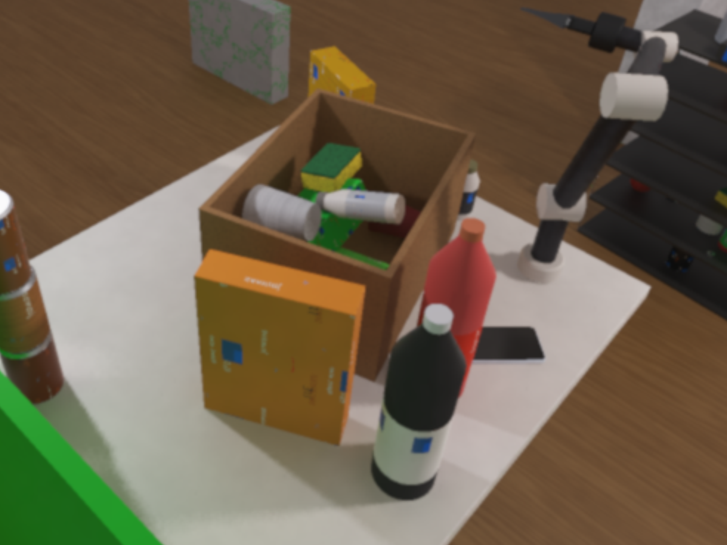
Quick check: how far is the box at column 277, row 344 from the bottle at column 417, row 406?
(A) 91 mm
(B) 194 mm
B
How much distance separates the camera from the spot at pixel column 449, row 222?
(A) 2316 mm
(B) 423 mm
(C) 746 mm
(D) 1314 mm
D
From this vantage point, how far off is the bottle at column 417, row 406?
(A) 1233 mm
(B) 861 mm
B
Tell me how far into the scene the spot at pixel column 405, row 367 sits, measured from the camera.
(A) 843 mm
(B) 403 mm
A
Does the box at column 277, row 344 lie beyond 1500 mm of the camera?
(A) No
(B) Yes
A
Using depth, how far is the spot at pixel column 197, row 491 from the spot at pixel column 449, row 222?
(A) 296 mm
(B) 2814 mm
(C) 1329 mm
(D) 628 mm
D
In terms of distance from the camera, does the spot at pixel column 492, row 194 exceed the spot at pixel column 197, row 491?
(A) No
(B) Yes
B
